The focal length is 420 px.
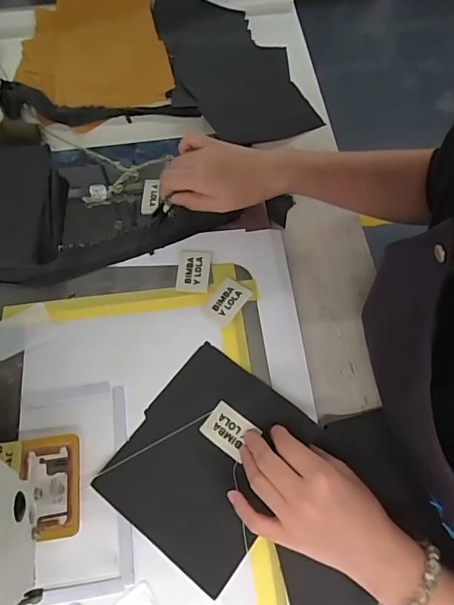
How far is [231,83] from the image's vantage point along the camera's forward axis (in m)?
0.569

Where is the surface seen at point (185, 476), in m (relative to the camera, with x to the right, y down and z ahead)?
(-0.037, 0.154, 0.368)

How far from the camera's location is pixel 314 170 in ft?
1.419

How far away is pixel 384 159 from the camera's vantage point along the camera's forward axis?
1.455 ft

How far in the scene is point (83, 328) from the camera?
0.425m

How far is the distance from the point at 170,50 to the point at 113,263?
36.8cm

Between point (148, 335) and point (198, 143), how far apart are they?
21.2cm

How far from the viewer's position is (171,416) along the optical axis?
0.388 m

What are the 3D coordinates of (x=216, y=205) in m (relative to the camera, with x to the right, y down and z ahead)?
(-0.011, -0.104, 0.441)

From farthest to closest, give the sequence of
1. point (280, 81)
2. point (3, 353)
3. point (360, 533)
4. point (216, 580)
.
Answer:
point (280, 81), point (3, 353), point (216, 580), point (360, 533)

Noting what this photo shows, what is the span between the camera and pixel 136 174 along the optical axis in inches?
19.81

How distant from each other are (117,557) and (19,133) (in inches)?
19.01

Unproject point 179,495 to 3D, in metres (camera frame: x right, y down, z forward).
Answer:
(-0.042, 0.169, 0.363)

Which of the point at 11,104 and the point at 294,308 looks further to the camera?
the point at 11,104

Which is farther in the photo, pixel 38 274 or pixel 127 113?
pixel 127 113

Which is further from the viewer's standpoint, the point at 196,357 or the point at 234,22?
the point at 234,22

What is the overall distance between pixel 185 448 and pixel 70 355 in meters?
0.148

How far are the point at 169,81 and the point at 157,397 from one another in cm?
43.1

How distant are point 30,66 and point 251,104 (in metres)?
0.314

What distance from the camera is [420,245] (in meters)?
0.285

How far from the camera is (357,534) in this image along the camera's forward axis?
295 mm

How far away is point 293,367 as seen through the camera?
42.2 cm

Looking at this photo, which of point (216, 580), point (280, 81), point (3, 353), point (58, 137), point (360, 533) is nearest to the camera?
point (360, 533)
